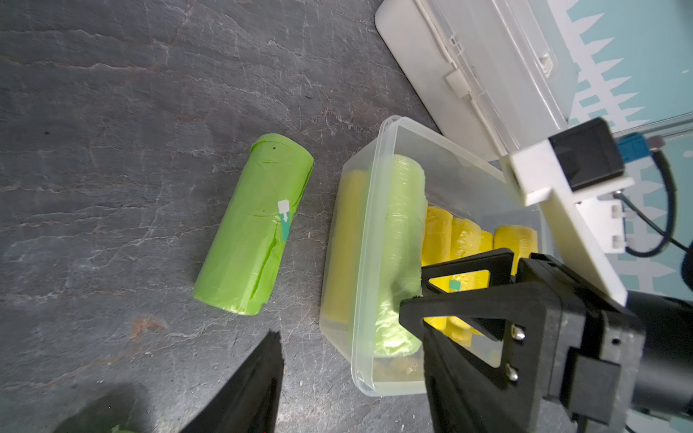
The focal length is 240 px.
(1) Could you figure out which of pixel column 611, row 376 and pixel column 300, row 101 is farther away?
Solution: Pixel column 300, row 101.
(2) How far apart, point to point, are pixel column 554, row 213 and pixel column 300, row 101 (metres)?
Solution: 0.229 m.
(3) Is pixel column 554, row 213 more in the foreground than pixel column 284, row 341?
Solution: Yes.
